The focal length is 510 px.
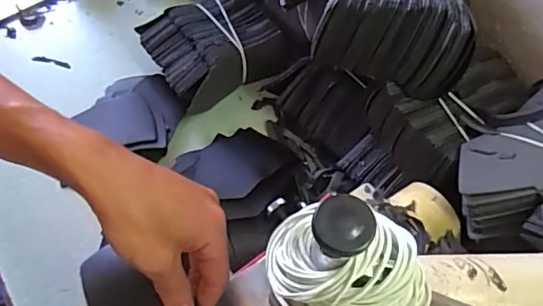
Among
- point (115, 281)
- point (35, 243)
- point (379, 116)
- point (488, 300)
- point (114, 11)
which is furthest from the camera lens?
point (114, 11)

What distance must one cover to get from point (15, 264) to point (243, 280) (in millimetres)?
303

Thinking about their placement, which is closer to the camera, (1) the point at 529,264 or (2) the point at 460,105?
(1) the point at 529,264

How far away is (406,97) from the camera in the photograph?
0.473 meters

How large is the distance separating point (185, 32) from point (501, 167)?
38.9 cm

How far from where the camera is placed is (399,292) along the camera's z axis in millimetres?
213

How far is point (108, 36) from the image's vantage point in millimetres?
714

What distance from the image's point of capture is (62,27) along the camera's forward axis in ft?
2.385

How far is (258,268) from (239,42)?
1.032 feet

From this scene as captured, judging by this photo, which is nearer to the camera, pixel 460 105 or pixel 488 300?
pixel 488 300

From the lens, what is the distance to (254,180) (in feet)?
1.804

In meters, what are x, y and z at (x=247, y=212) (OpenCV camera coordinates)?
(-0.026, 0.063, 0.530)

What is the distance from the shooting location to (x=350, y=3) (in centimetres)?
43.7

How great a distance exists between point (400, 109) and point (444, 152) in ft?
0.192

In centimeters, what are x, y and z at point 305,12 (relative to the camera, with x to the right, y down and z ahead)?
(3.8, -15.9, 58.4)

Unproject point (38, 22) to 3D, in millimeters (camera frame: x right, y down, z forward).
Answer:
(-336, -187, 726)

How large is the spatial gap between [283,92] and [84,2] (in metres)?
0.357

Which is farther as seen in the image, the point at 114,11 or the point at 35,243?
the point at 114,11

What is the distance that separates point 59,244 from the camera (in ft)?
1.829

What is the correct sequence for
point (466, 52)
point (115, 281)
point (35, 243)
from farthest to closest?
point (35, 243), point (466, 52), point (115, 281)

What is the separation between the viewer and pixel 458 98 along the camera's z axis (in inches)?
18.55

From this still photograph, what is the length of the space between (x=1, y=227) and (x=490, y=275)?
0.515 metres

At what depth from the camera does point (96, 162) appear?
30.9 cm
